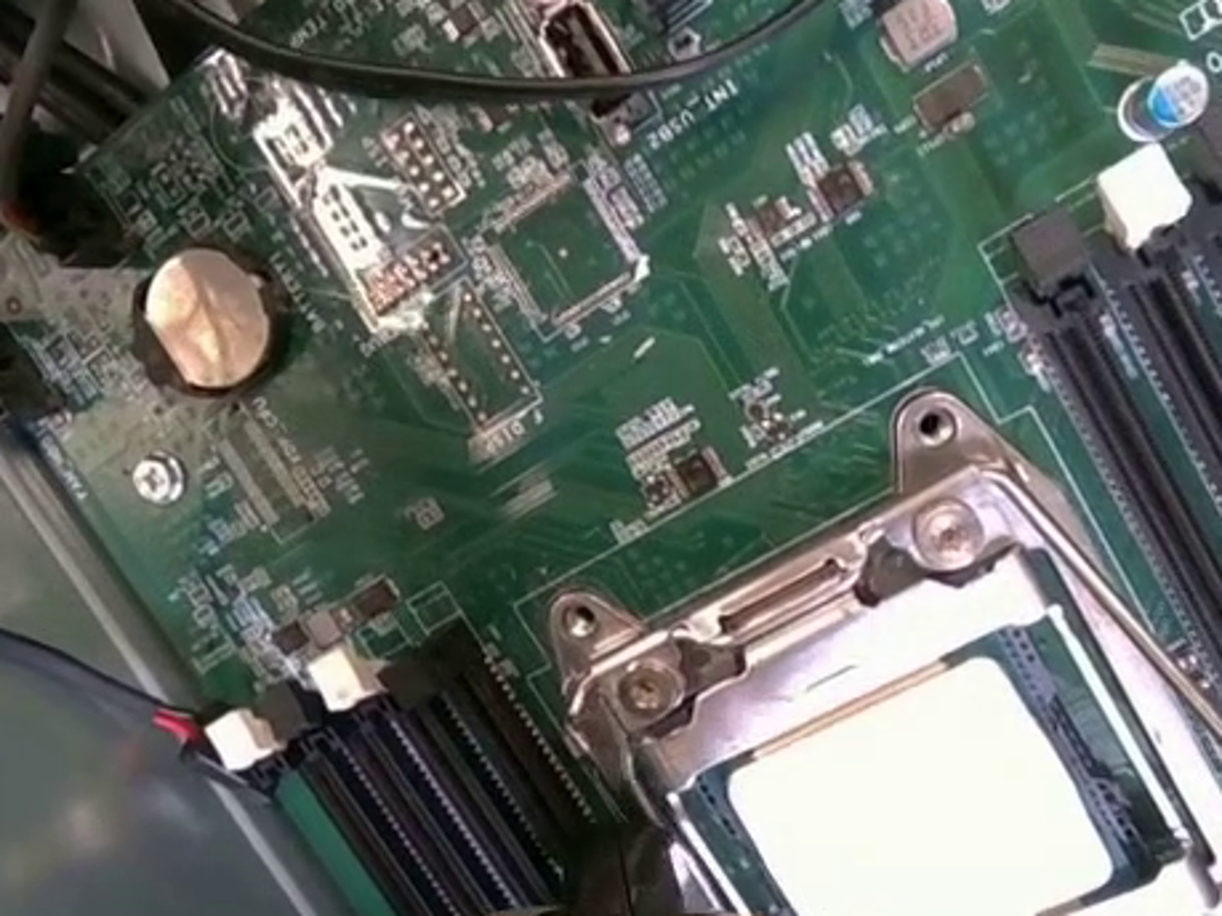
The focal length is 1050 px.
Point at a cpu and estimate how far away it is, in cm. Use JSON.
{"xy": [935, 808], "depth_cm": 14.6}
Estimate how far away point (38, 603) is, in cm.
15.9
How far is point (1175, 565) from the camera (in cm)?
13.5
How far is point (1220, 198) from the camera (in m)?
0.114
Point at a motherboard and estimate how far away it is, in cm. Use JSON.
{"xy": [565, 328], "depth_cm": 14.7}
